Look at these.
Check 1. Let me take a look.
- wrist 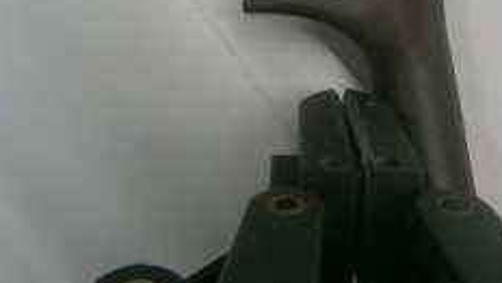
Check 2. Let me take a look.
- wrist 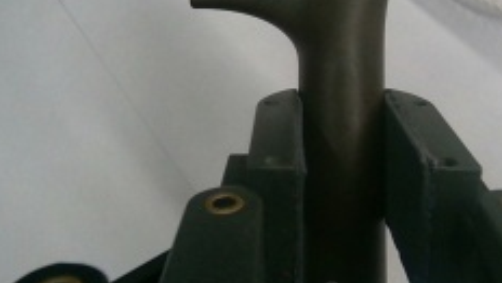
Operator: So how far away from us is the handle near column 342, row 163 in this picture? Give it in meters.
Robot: 0.088
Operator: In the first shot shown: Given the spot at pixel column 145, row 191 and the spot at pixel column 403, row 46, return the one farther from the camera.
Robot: spot at pixel column 145, row 191
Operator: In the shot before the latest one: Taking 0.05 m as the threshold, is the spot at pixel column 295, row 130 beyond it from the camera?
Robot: yep
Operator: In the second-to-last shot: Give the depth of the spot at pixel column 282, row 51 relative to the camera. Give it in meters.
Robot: 0.116
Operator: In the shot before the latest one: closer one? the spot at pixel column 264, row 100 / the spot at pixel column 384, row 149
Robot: spot at pixel column 384, row 149
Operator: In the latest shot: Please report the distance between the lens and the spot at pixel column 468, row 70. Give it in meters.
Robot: 0.231
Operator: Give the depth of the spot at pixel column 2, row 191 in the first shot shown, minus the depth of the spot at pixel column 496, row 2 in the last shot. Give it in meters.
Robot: -0.112
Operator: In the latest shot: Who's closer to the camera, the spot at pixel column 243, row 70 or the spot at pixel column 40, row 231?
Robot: spot at pixel column 40, row 231
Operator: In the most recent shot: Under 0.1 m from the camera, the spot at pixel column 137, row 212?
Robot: nope
